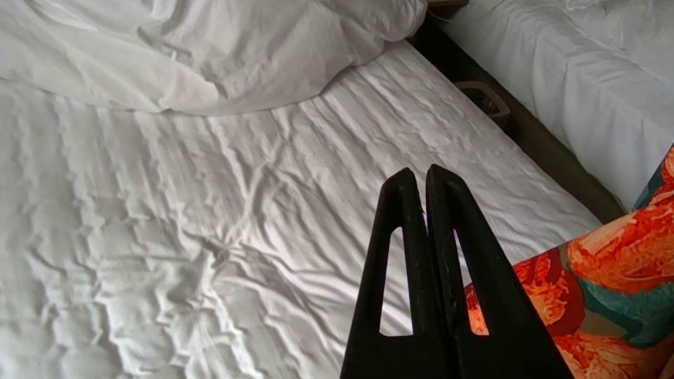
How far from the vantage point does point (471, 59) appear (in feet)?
6.123

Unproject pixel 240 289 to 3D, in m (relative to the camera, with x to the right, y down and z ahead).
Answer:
(-0.135, 0.141, 0.711)

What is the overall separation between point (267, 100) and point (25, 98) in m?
0.442

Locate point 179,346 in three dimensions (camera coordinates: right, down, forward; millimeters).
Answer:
(-199, 200, 642)

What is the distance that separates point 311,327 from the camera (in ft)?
2.208

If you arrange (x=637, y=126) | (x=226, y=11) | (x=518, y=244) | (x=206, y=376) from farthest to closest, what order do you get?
(x=637, y=126) > (x=226, y=11) > (x=518, y=244) > (x=206, y=376)

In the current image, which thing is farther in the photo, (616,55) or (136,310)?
(616,55)

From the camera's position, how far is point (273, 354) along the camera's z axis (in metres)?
0.640

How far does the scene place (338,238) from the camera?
2.606 ft

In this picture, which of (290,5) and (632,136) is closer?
(290,5)

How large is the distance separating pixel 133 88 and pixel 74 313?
45.5cm

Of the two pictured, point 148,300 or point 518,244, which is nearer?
point 148,300

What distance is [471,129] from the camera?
1.046 meters

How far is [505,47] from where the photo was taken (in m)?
1.667

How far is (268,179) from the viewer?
0.882 m

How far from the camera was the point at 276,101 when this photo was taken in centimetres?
103.0

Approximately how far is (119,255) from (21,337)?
0.155m

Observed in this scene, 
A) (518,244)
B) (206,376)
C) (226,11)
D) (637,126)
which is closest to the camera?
(206,376)

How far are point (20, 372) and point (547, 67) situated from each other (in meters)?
1.504

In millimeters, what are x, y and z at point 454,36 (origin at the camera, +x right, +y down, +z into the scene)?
(455, -595, 1921)

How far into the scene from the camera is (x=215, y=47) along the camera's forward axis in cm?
94.7

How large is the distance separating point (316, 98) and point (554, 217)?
1.782 ft

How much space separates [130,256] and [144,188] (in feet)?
0.470
